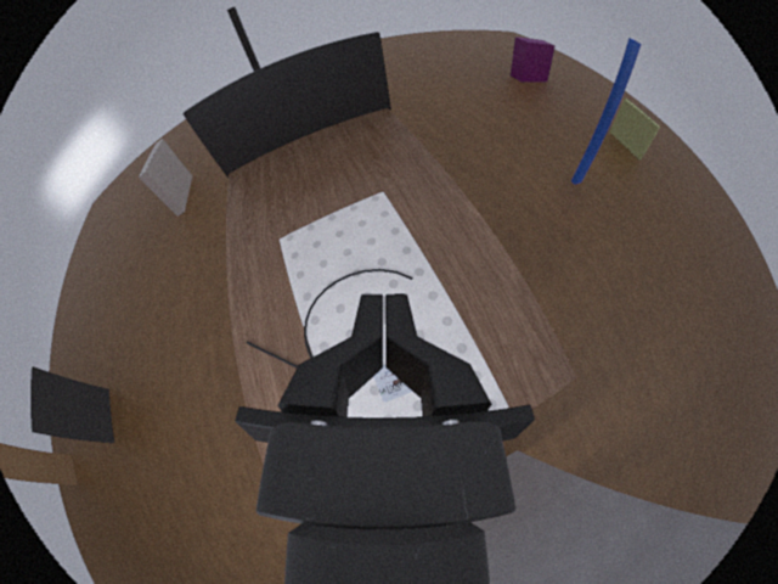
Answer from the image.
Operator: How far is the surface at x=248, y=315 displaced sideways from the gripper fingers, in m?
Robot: Just about 0.259 meters to the left.
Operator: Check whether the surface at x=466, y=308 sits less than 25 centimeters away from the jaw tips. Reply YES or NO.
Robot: NO.
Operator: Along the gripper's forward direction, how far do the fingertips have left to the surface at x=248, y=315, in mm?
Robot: Approx. 245 millimeters.
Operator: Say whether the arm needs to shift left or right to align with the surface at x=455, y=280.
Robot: Right, that's it.
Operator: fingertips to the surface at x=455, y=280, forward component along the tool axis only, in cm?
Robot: 26.4 centimeters along the approach axis.
